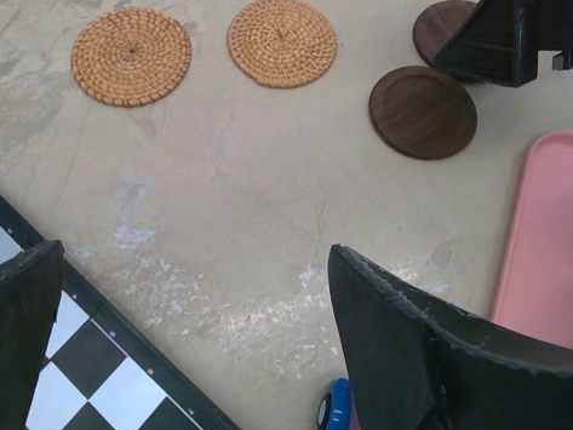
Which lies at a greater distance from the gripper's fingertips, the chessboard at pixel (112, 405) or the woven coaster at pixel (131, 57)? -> woven coaster
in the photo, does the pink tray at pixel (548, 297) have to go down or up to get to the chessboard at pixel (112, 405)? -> down
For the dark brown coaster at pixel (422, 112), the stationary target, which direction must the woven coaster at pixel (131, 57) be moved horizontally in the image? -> right
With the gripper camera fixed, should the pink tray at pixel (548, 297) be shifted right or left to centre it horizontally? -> left
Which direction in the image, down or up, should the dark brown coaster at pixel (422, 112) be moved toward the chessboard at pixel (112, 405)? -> down
